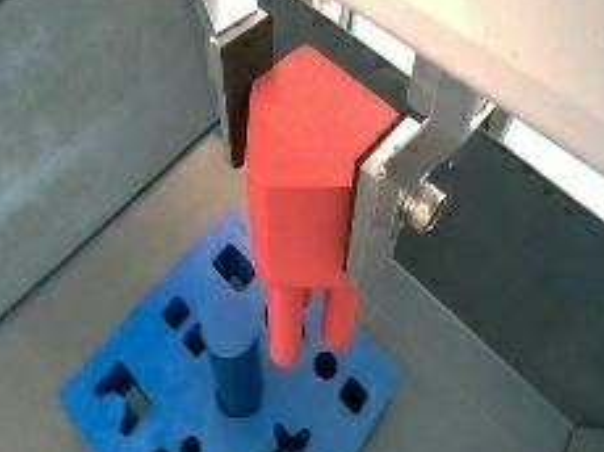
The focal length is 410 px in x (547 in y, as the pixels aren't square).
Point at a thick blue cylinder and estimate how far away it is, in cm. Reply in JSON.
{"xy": [229, 327], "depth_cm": 29.2}
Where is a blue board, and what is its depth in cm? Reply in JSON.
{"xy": [177, 445], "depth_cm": 35.8}
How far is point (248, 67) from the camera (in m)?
0.14
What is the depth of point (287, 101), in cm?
13.5
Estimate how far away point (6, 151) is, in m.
0.45
